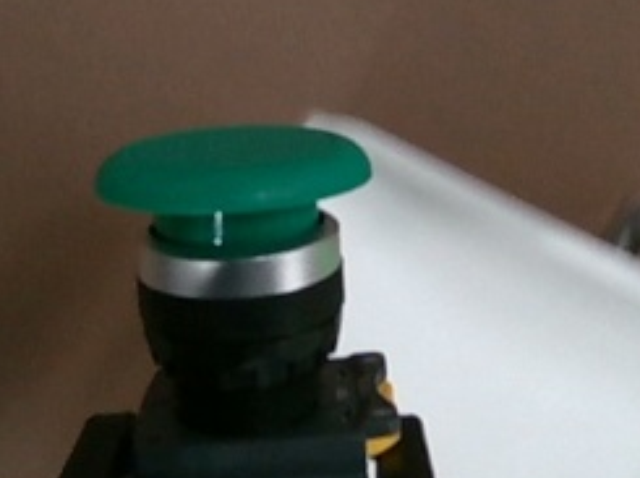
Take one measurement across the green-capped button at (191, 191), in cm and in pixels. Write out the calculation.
Physical size ≈ 3.5 cm
Edge pixels: (97, 191), (343, 191)
Apparent size = 343 − 97 = 246 px
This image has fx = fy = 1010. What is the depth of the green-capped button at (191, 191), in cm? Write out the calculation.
Distance from the camera = focal length × physical size / apparent size = 1010 × 3.5 / 246 = 14.4 cm
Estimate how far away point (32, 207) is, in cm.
33.4
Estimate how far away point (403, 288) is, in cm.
30.7
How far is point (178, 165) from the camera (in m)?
0.144
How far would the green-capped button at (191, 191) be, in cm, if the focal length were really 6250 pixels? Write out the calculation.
Distance from the camera = focal length × physical size / apparent size = 6250 × 3.5 / 246 = 88.9 cm
